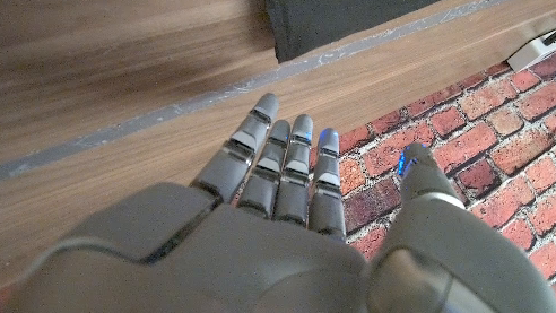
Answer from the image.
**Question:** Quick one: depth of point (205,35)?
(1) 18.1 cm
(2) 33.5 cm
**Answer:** (1) 18.1 cm

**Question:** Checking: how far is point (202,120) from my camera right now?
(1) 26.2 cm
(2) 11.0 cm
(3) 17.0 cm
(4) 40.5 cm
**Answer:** (1) 26.2 cm

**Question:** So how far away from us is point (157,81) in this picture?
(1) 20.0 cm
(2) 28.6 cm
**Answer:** (1) 20.0 cm

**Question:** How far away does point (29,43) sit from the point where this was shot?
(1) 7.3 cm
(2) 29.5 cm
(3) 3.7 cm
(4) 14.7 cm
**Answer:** (4) 14.7 cm

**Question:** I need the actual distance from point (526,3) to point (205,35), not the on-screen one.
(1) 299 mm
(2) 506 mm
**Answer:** (2) 506 mm

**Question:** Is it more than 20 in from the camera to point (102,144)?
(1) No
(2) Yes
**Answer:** (1) No

